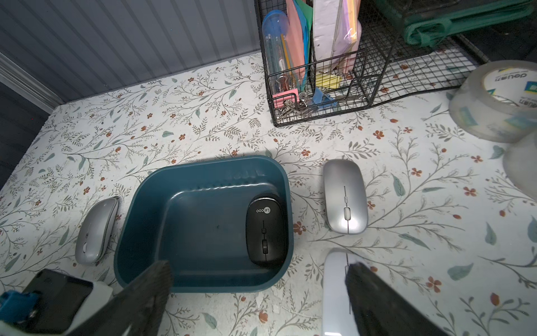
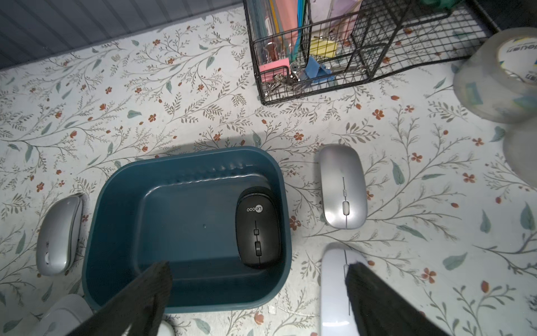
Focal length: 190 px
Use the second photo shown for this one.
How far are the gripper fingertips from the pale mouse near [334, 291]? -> My estimate: 164 mm.
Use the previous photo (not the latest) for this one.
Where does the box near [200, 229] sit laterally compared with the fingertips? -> Approximately 102 mm left.
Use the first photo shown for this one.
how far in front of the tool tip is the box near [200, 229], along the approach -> Roughly 172 mm ahead of the tips.
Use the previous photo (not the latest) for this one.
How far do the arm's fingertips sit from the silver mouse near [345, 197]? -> Looks like 210 mm.
